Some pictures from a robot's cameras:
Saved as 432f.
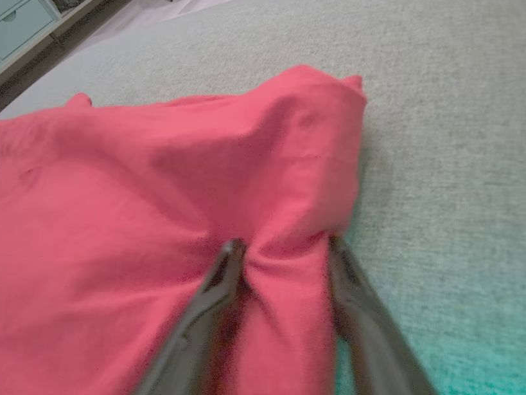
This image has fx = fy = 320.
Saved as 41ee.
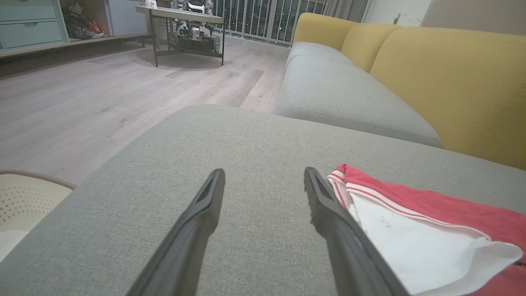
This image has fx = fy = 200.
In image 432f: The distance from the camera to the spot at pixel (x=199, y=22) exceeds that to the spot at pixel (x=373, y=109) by one hundred seventy-one millimetres.
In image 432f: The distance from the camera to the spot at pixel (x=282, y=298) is eighty-four millimetres.
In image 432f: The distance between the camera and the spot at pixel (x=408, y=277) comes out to eighty-six millimetres.
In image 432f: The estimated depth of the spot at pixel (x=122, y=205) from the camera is one hundred twenty millimetres.
